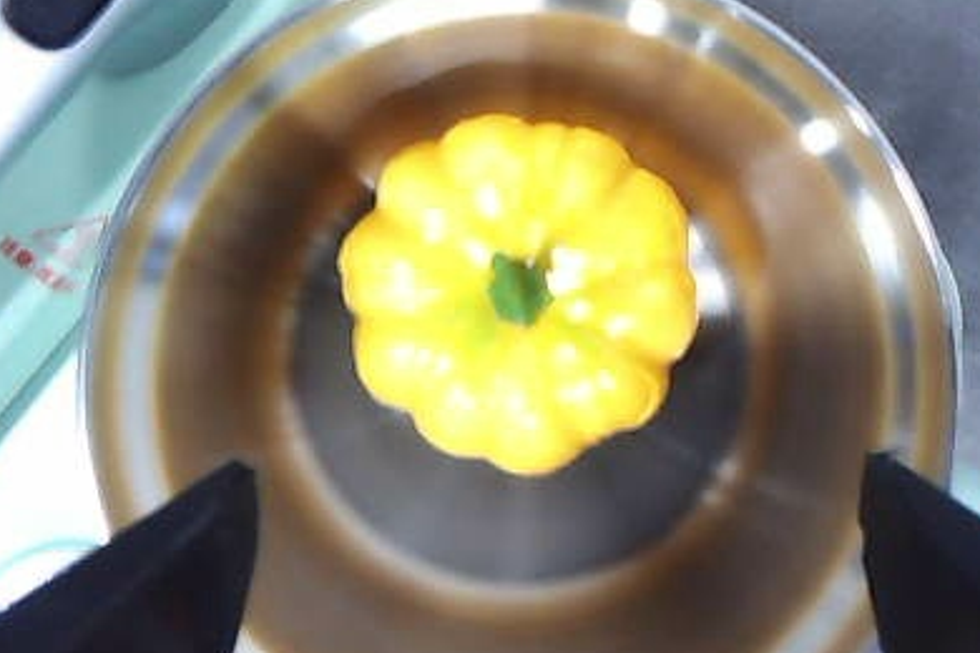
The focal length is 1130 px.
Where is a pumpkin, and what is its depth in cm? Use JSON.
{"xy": [518, 290], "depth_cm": 23.3}
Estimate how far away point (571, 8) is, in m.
0.209
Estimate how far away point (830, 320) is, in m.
0.223
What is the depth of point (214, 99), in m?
0.200
